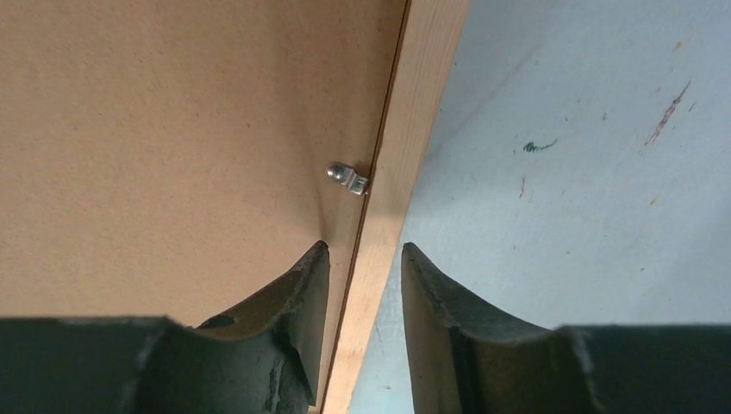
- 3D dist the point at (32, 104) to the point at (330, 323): 14.6 centimeters.
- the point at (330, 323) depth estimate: 18.8 centimeters.
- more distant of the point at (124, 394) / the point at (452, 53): The point at (452, 53).
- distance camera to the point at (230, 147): 13.2 centimeters.
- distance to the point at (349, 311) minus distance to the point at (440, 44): 6.0 centimeters.
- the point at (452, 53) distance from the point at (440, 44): 0.5 centimeters.
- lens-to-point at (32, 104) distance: 12.0 centimeters.
